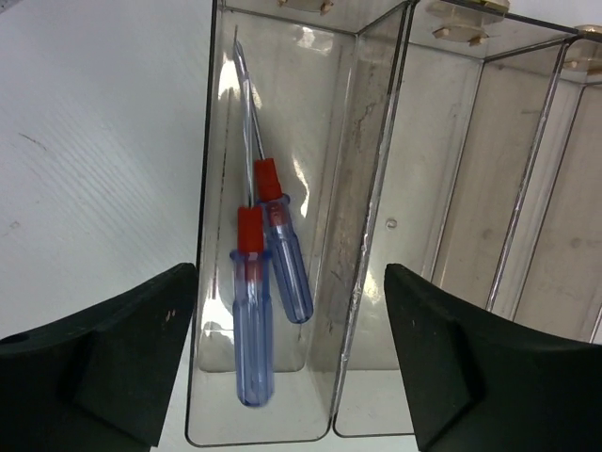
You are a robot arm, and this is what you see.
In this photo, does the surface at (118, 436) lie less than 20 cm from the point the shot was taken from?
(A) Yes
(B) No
A
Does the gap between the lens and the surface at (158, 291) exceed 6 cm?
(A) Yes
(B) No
A
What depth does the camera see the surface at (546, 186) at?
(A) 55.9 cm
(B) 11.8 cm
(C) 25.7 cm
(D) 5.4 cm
C
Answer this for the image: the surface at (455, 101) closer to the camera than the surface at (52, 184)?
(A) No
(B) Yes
A
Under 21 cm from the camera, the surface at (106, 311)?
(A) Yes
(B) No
A
